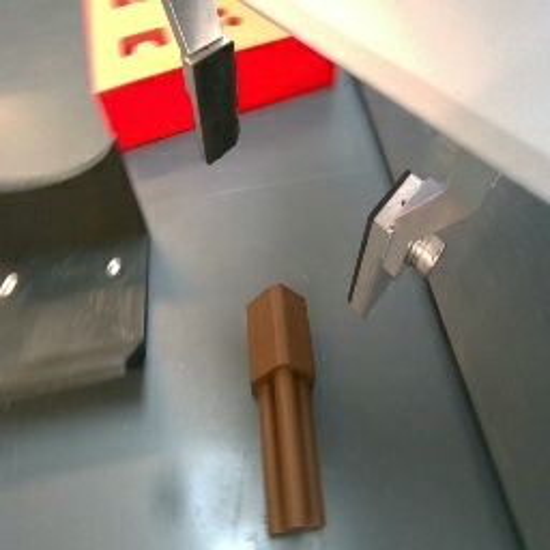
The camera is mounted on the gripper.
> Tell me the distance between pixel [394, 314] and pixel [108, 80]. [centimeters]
~27.1 centimeters
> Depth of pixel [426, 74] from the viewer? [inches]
~2.5 inches
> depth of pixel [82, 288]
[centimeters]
~24.4 centimeters
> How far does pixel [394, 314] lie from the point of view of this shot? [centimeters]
~23.9 centimeters
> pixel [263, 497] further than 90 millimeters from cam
yes
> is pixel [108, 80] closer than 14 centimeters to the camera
no
